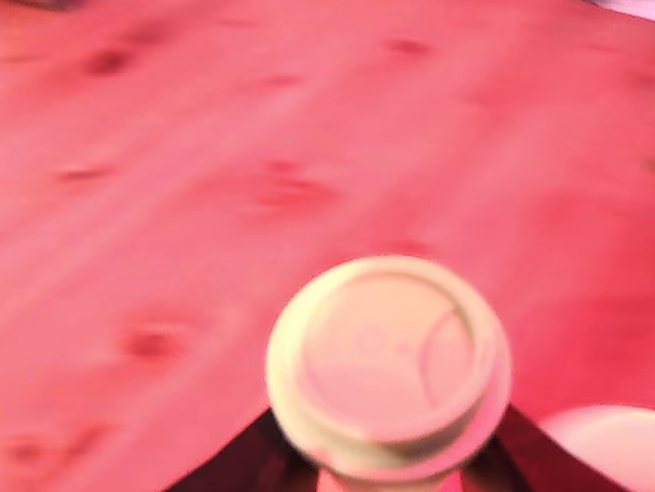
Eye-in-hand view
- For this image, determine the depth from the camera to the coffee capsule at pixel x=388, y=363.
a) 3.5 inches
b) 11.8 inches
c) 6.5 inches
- a)
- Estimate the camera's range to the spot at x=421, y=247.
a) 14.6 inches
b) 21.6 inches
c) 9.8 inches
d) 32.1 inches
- a)
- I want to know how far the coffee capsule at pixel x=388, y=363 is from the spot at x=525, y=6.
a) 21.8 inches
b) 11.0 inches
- a)
